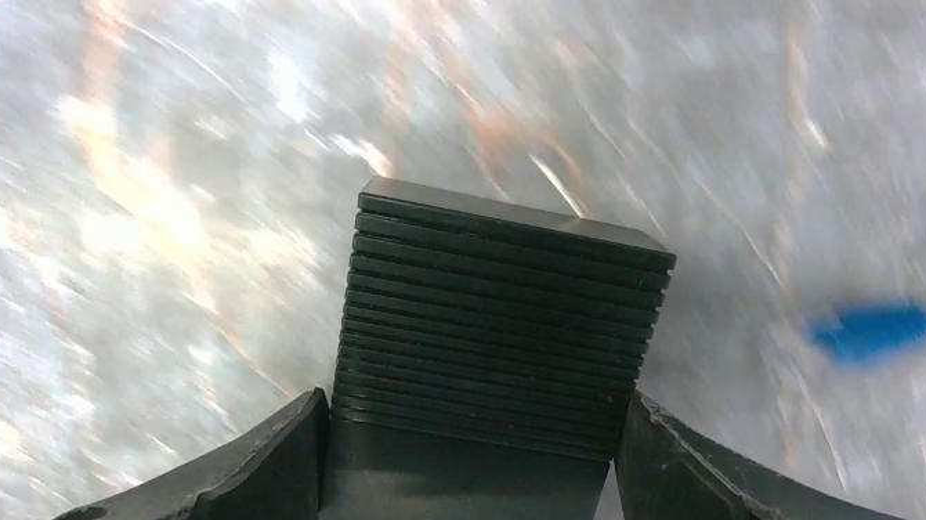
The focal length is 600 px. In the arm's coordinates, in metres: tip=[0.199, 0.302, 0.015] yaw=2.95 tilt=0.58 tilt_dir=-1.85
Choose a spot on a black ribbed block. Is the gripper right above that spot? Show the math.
Black ribbed block: pixel (495, 306)
Going straight down, the gripper lands at: (471, 401)
Error right in the picture ≈ 0.004 m
Error up in the picture ≈ 0.029 m
Picture right, in the arm's axes = (cos(yaw), sin(yaw)) = (cos(2.95), sin(2.95)) = (-0.982, 0.190)
Picture up, in the arm's axes = (-sin(yaw), cos(yaw)) = (-0.190, -0.982)
Move = error right × picture right + error up × picture up = 0.004 × (-0.982, 0.190) + 0.029 × (-0.190, -0.982) = (-0.009, -0.028) m
New position = tip + move = (0.199, 0.302) + (-0.009, -0.028) = (0.190, 0.274) m
Length of the move = √((-0.009)² + (-0.028)²) = 0.029 m
Lined up (within 0.02 m)? 0.029 ≥ 0.02, so no
